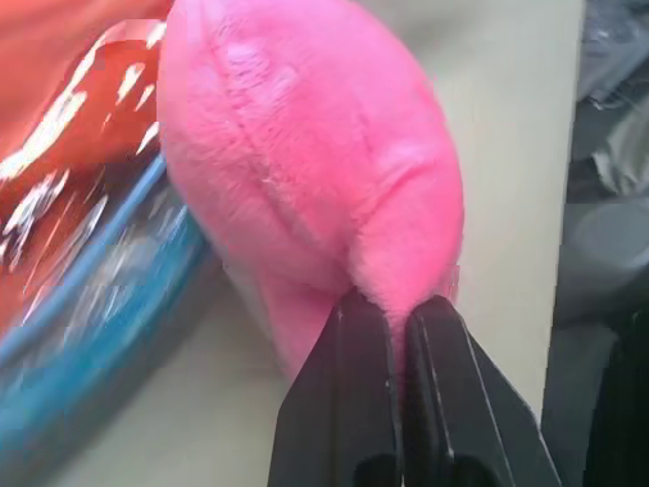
Question: Checking: how far is point 39,227 from point 418,232?
[A] 11 centimeters
[B] 6 centimeters
Answer: A

Question: How far into the scene is point 39,227, counting from the camera?
[A] 28 centimeters
[B] 8 centimeters
[C] 15 centimeters
Answer: C

Question: Compare the depth of point 539,250 and point 418,232. Which is farther?
[A] point 418,232
[B] point 539,250
Answer: B

Question: Straight-line distance, point 232,183 to point 539,250?
[A] 6 centimeters
[B] 10 centimeters
[C] 24 centimeters
[D] 15 centimeters
Answer: D

Question: Say the depth of point 232,183.
[A] 12 centimeters
[B] 9 centimeters
Answer: B

Question: Tell me the distance between the camera and point 450,227.
[A] 9 centimeters
[B] 6 centimeters
[C] 13 centimeters
[D] 4 centimeters
Answer: A

Question: Answer this for the image: point 481,358 closer to the camera than point 296,263?
[A] No
[B] Yes
Answer: B

Question: How far apart, point to point, are point 450,227 and point 296,263?
Answer: 3 centimeters

